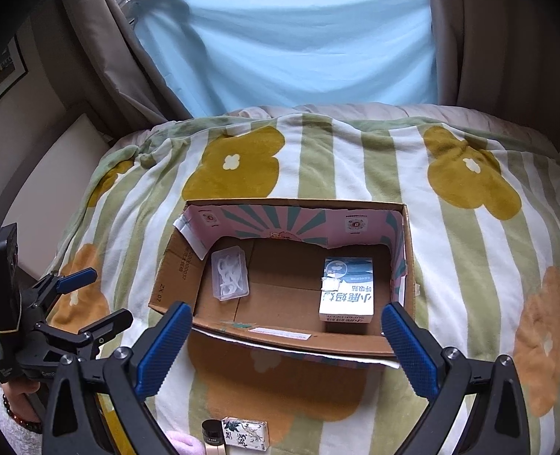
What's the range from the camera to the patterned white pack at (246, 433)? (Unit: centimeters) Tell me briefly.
Looking through the camera, the patterned white pack at (246, 433) is about 20.6cm away.
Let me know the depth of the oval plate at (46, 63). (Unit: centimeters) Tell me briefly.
No oval plate in view, so I can't say.
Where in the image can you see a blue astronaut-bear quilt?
I can't tell, because I don't see any blue astronaut-bear quilt.
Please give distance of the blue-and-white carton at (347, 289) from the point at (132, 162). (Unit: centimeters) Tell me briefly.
The blue-and-white carton at (347, 289) and the point at (132, 162) sit about 70.7cm from each other.
